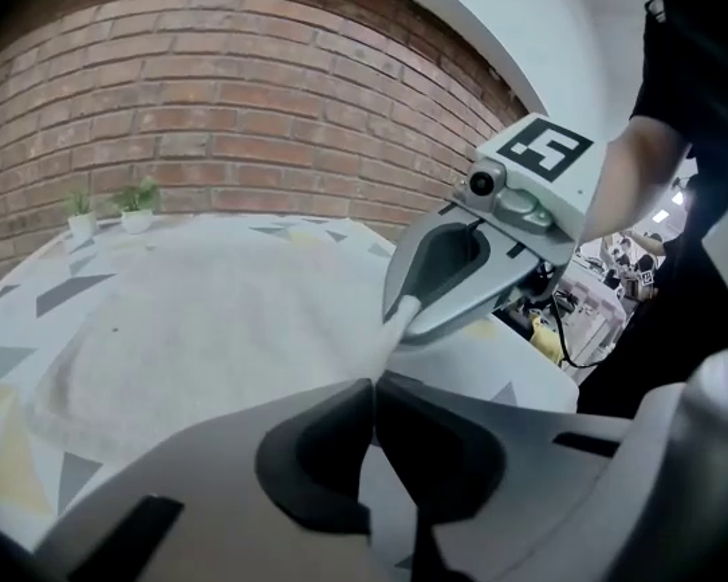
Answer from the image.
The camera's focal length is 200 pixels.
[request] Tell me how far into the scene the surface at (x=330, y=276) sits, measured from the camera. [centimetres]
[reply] 26.4 cm
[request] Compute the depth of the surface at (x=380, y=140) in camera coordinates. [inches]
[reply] 18.5 in
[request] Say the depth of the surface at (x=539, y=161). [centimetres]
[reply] 8.8 cm
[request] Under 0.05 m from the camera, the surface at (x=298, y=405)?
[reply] no
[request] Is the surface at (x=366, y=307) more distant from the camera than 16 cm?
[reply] yes
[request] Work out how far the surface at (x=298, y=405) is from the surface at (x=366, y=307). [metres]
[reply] 0.151 m
